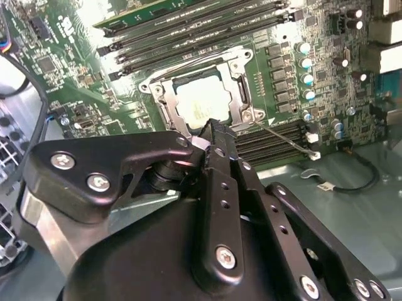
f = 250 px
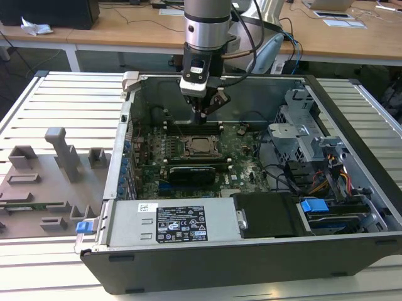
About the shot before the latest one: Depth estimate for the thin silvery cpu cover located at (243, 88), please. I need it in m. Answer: 0.219m
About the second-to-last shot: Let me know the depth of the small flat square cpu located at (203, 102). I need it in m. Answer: 0.221m
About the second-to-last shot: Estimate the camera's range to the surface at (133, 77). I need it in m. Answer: 0.219m
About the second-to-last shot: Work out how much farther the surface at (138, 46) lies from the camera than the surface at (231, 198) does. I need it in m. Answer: 0.117m
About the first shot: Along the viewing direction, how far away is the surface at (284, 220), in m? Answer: 0.089m
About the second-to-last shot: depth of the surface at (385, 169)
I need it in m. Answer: 0.207m
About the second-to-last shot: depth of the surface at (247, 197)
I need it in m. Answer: 0.103m
